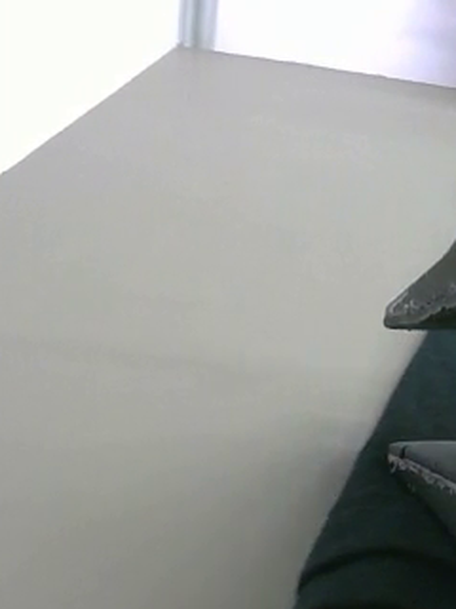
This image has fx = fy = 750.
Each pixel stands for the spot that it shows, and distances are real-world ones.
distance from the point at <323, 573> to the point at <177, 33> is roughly 27.7 in
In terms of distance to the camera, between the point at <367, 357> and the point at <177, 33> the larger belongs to the point at <177, 33>.
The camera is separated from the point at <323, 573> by 4.2 in.
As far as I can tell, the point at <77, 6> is 15.4 in from the camera.
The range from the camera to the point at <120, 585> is 4.3 in.
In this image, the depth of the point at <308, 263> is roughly 9.6 in.
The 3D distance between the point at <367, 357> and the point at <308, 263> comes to 2.5 in.
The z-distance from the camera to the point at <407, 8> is 30.4 in.
